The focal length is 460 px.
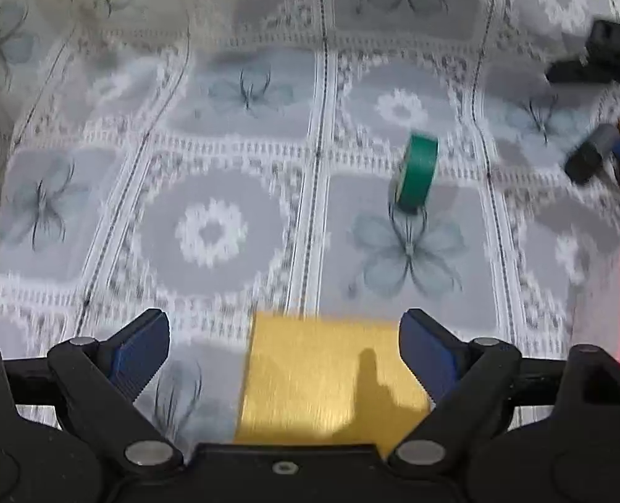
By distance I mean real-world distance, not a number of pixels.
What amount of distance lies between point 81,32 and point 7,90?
0.282 feet

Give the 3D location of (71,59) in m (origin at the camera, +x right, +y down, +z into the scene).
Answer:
(-0.209, -0.165, 0.337)

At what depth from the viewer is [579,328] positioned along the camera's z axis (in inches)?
9.57

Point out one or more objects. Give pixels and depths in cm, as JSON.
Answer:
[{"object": "green tape roll", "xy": [418, 171], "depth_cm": 26.9}]

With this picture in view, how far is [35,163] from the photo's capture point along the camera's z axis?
0.299 metres

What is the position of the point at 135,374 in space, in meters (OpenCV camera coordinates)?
(-0.046, 0.034, 0.114)

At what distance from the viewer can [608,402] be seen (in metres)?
0.077

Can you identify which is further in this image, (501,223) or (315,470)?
(501,223)

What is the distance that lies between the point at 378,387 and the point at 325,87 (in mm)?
256

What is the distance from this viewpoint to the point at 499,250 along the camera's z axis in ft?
0.930

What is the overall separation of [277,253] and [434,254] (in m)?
0.098

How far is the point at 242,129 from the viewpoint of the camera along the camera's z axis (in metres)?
0.331

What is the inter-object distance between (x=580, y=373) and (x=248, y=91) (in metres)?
0.338

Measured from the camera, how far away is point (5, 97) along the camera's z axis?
11.66 inches

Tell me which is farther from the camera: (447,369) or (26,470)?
(447,369)

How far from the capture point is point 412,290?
0.878ft

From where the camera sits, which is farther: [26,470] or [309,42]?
[309,42]

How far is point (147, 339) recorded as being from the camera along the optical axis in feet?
0.401
